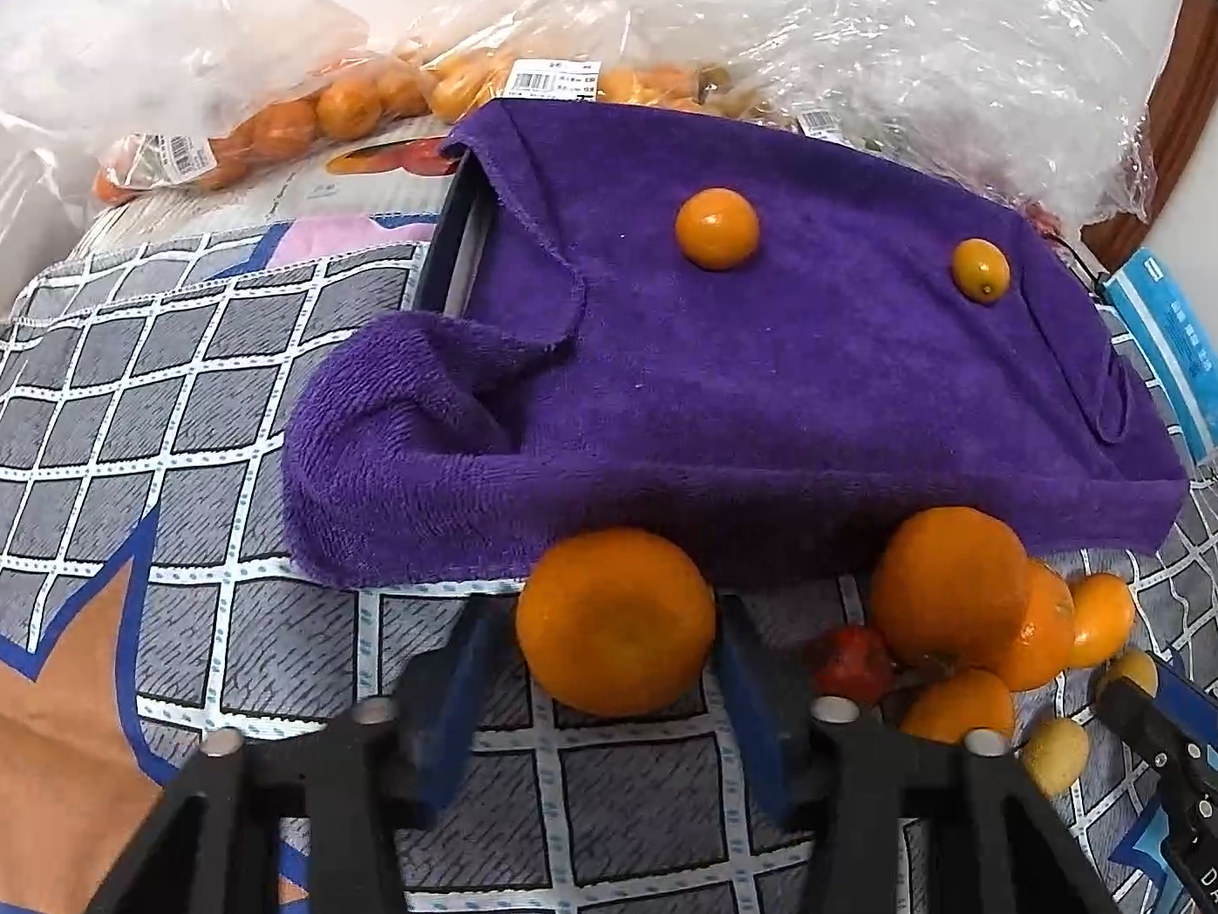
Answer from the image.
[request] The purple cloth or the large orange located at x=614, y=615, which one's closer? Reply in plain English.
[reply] Of the large orange located at x=614, y=615 and the purple cloth, nearest the camera position is the large orange.
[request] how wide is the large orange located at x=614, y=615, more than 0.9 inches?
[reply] yes
